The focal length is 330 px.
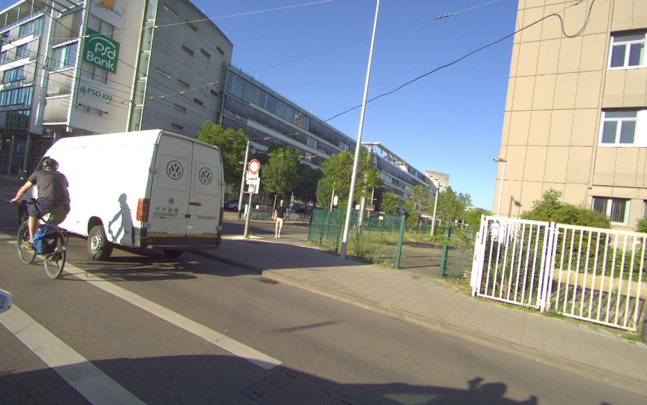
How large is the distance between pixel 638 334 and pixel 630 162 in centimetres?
1870

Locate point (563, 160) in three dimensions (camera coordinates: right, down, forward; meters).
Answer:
(15.34, -3.17, 21.36)

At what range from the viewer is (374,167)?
1825 centimetres

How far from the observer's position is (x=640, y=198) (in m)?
19.4

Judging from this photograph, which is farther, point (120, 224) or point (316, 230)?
point (316, 230)

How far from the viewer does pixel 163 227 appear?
18.8 feet

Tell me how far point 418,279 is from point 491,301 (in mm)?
1978

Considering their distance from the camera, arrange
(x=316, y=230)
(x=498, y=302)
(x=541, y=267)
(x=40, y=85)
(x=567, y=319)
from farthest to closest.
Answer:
1. (x=40, y=85)
2. (x=316, y=230)
3. (x=541, y=267)
4. (x=498, y=302)
5. (x=567, y=319)

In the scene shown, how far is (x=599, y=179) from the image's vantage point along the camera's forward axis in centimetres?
2036

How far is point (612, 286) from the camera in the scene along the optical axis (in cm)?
1013

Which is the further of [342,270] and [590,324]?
[342,270]

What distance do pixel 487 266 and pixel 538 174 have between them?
16.8 meters

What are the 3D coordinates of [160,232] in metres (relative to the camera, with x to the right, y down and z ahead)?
(-2.91, 0.36, 5.91)

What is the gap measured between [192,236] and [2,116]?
65554mm

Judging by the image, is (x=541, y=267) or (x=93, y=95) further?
(x=93, y=95)

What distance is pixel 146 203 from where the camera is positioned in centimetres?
581

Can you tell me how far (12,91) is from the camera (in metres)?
49.6

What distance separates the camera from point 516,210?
2251cm

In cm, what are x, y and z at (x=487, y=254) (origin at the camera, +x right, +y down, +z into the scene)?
(471, 119, 966)

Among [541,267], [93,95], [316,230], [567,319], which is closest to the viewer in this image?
[567,319]

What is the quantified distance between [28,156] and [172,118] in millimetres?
22549

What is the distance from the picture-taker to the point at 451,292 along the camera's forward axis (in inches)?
329

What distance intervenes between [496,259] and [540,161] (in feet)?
53.8
